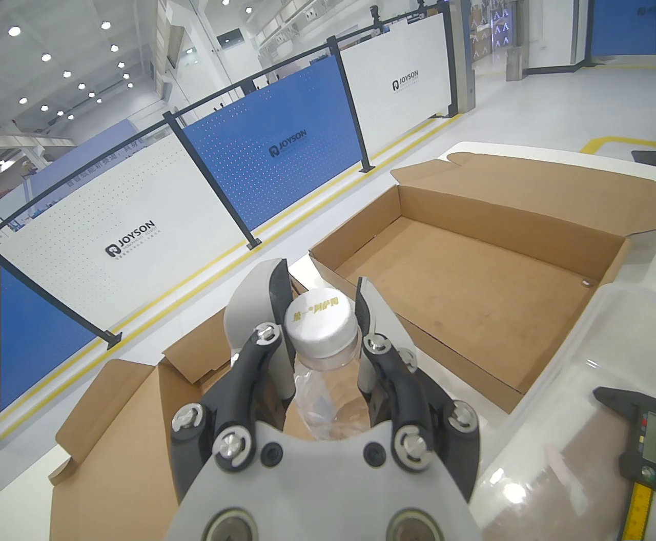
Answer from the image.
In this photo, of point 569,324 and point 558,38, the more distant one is point 558,38.
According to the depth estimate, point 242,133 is one hundred ninety-four centimetres from the camera.
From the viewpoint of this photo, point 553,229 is twenty-eight centimetres away.
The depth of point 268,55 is two hundred fifty-one centimetres.
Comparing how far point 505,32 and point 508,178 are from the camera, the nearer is point 508,178.
